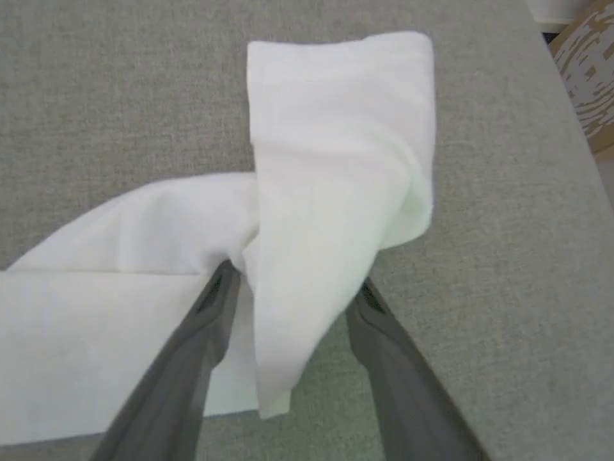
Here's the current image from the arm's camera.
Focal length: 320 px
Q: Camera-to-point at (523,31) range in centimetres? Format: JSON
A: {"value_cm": 19.7}
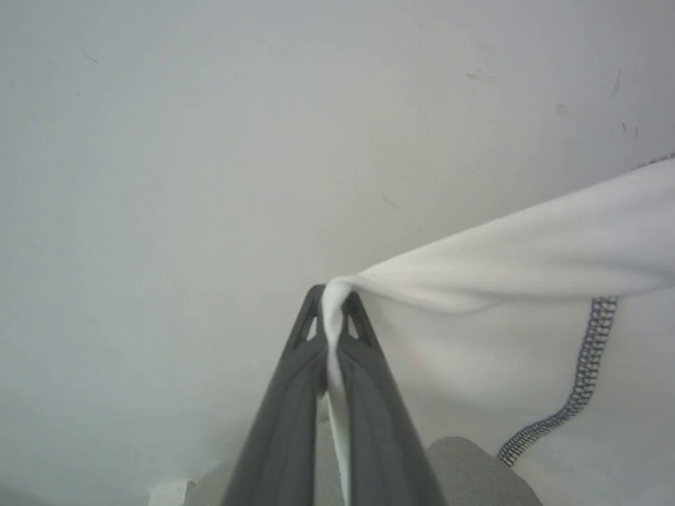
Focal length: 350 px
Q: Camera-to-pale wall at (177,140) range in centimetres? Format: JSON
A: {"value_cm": 33.0}
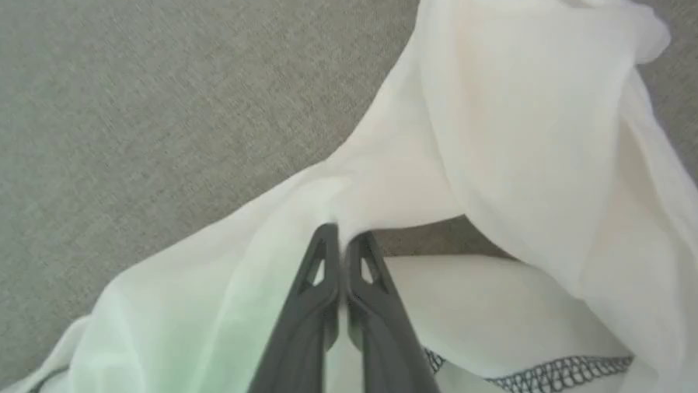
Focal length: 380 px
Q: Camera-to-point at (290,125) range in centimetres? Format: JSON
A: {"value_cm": 14.9}
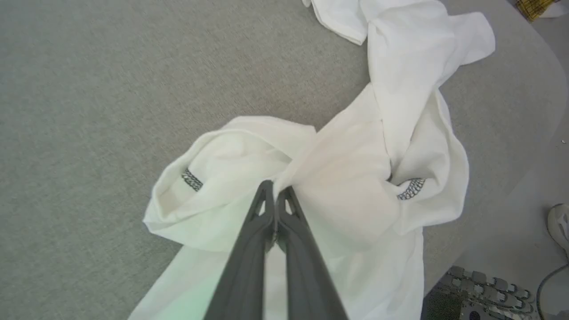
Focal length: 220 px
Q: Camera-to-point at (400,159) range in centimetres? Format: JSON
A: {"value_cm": 16.2}
